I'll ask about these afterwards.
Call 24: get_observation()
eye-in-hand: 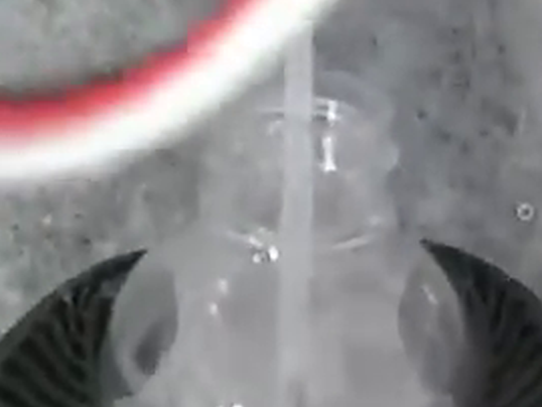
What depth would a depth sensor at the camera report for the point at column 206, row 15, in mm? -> about 141mm
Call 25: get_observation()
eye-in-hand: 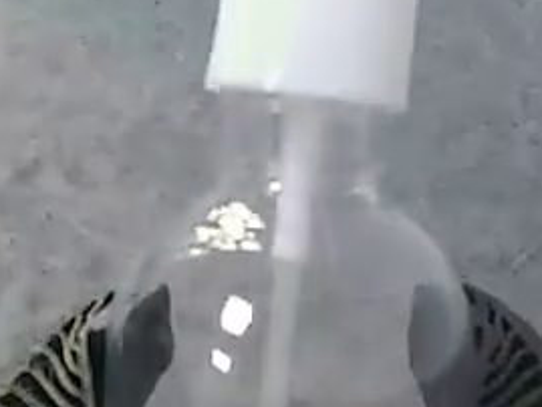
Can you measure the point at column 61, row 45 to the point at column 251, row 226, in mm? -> about 360mm
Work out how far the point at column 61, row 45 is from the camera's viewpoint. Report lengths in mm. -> about 443mm
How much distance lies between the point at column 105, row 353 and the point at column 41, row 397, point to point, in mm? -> about 11mm
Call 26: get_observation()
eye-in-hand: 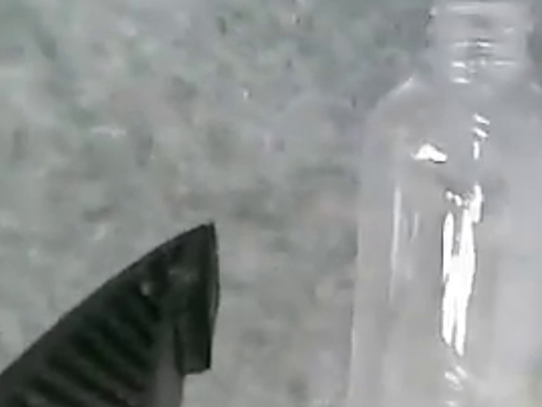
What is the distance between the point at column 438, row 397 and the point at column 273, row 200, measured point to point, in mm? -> about 63mm
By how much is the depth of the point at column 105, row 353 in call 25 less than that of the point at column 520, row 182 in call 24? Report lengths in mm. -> 32mm
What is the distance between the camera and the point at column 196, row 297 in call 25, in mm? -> about 108mm
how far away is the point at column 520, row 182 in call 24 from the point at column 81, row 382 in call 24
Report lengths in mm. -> about 74mm
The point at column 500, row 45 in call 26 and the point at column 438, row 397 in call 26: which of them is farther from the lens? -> the point at column 438, row 397 in call 26
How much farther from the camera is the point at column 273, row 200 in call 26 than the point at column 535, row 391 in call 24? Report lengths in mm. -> 96mm
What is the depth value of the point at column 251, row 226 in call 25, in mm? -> about 106mm
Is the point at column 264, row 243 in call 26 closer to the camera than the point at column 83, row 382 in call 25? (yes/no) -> no
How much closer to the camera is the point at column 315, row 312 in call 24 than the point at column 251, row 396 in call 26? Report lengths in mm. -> 92mm
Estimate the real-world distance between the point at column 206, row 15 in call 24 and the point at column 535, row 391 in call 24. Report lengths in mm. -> about 75mm
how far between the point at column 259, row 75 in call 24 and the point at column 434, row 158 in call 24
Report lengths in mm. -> about 31mm
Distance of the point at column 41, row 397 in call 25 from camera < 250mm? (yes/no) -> yes
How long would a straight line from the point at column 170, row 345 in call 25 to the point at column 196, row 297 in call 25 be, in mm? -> about 6mm
